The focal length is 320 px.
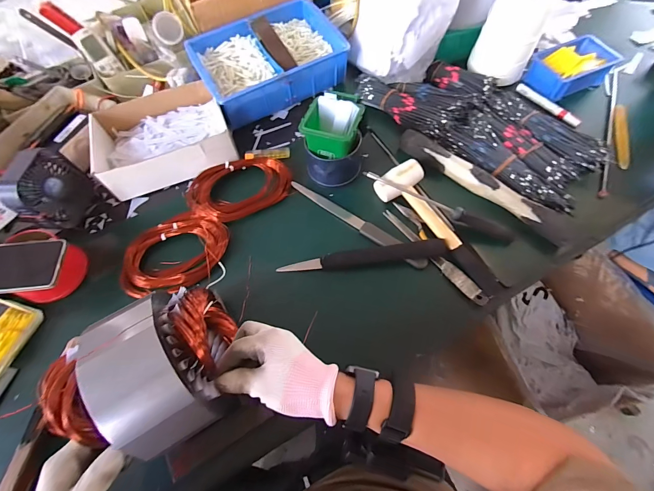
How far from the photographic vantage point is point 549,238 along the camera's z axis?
517 mm

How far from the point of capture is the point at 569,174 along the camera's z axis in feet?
1.794

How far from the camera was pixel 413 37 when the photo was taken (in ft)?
2.002

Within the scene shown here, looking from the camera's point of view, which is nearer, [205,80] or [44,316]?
[44,316]

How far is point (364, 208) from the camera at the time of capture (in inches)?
22.65

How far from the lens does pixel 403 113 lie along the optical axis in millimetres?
629

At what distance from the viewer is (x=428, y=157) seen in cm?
58.2

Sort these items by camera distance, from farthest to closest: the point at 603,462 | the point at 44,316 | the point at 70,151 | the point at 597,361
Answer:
the point at 597,361 > the point at 70,151 > the point at 44,316 > the point at 603,462

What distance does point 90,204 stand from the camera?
625 millimetres

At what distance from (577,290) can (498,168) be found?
24.68 inches

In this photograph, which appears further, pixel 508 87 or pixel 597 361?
pixel 597 361

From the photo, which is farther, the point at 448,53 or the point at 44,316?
the point at 448,53

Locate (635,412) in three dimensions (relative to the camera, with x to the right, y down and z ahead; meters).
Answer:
(1.009, 0.544, 1.049)

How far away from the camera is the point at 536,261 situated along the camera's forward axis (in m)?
0.513

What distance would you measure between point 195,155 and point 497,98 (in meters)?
0.590

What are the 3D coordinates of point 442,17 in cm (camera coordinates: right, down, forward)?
(21.7, -42.7, 60.3)

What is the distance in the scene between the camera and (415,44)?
0.616 m

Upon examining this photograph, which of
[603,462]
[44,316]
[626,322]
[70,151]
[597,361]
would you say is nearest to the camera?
[603,462]

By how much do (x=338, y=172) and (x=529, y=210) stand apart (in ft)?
1.041

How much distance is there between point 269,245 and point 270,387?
0.277m

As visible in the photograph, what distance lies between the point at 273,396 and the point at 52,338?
44.0cm

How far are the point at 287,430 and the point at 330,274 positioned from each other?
0.750 ft

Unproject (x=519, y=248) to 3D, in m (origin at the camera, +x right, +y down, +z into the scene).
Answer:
(0.313, 0.004, 0.524)
